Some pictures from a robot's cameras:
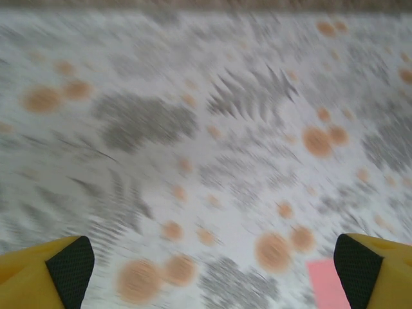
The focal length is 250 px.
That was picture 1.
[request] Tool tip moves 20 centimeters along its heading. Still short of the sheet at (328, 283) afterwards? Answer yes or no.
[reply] no
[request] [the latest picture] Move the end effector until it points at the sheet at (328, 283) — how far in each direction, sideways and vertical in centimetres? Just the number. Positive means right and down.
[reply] 13.4, 18.2
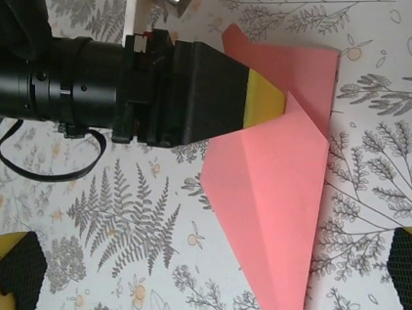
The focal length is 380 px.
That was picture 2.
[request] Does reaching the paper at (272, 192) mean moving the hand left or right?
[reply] right
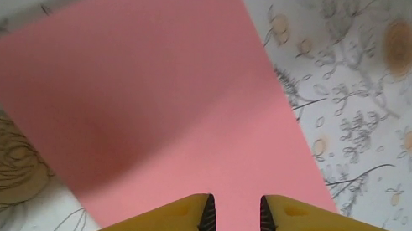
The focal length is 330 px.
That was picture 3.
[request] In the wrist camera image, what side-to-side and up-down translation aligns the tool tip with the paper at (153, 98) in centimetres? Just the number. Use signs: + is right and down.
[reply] -3.2, -1.5
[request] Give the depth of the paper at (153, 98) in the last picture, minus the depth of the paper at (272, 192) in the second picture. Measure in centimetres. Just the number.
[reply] -12.5
